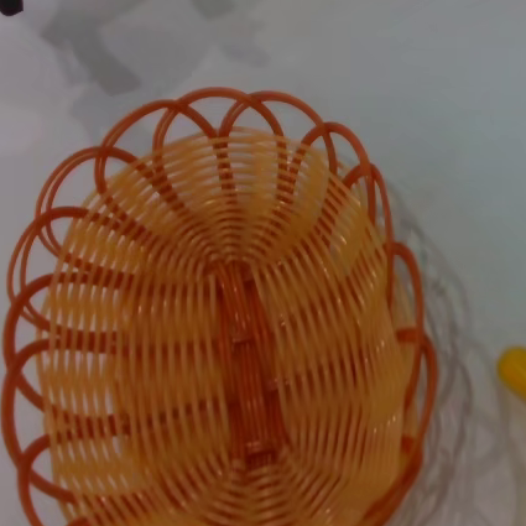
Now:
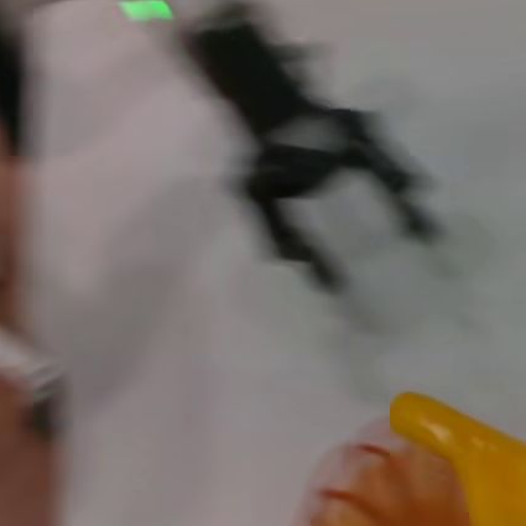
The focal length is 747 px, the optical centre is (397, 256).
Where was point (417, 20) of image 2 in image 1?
out of view
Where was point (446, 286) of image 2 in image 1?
[245, 6]
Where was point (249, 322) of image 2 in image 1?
[8, 101]
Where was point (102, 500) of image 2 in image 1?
out of view
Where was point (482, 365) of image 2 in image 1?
[299, 72]
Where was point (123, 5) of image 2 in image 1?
out of view
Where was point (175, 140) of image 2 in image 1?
out of view
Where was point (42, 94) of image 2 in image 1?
out of view
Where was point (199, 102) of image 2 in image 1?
out of view
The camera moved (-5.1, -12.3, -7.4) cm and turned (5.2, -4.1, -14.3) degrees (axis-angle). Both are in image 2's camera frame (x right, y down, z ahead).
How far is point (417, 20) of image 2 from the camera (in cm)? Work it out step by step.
Match in image 1: out of view, so can't triangulate
Depth by eye ≈ 68.1 cm
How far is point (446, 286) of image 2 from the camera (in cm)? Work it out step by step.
Match in image 1: (245, 6)
Lens distortion: small
Corrected for the turn = (245, 6) rotated by (-5.2, 4.1, 14.3) degrees = (358, 59)
Shift in y = 59 − 286 = -227 px
Pixels from centre = 59 − 256 = -197 px
Depth = (focal length × move down − pixels from centre × move ahead) ÷ shift = (747 × (-12.3) − (-197) × (-7.4)) ÷ (-227) = (-9188.1 − 1457.8) ÷ (-227) = -10645.9 ÷ (-227) = 46.9 cm
